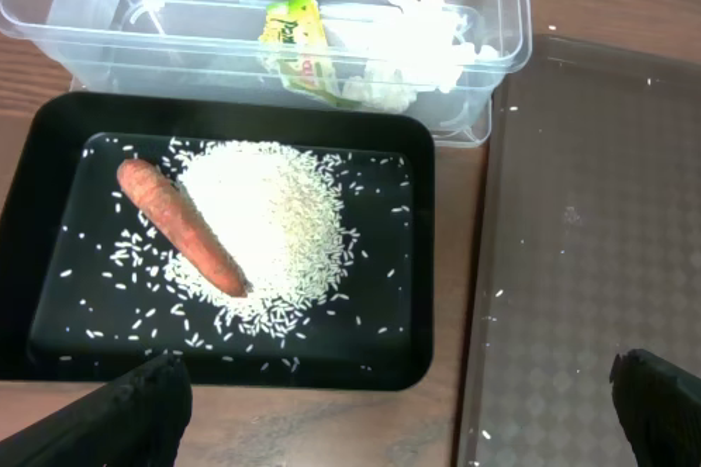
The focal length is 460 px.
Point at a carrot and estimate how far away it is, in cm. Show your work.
Pixel: (152, 193)
Edges: (123, 161), (245, 292)
Span in the image = √((245 - 123)² + (292 - 161)²) = 179 px
True span ≈ 12.5 cm
Depth = focal length × true span / span in the image = 460 × 12.5 / 179 = 32.1 cm
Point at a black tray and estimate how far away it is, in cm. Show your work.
Pixel: (27, 321)
Edges: (194, 381), (202, 101)
Span in the image = √((202 - 194)² + (381 - 101)²) = 280 px
True span ≈ 19.2 cm
Depth = focal length × true span / span in the image = 460 × 19.2 / 280 = 31.5 cm
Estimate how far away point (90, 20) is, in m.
0.342
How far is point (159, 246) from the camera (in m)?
0.321
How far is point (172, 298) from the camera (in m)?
0.310
